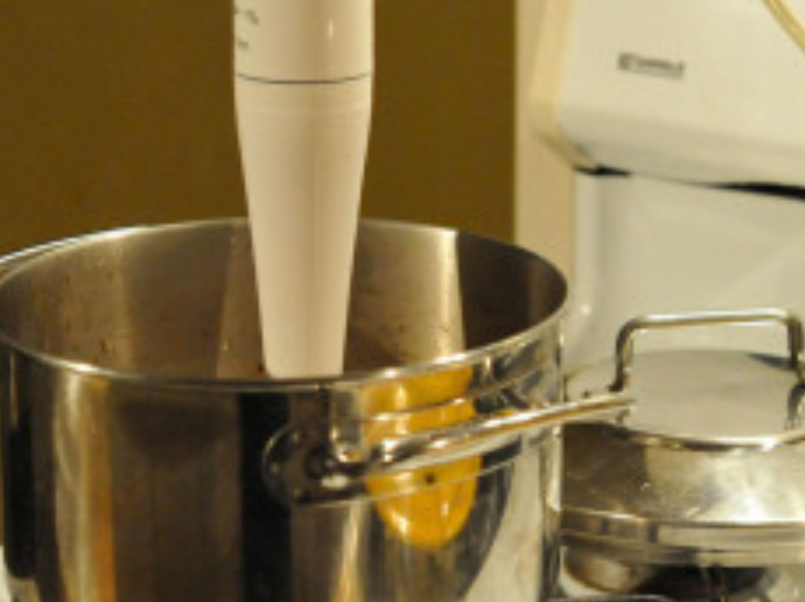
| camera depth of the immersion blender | 4.8 ft |
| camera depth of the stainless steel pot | 4.6 ft |
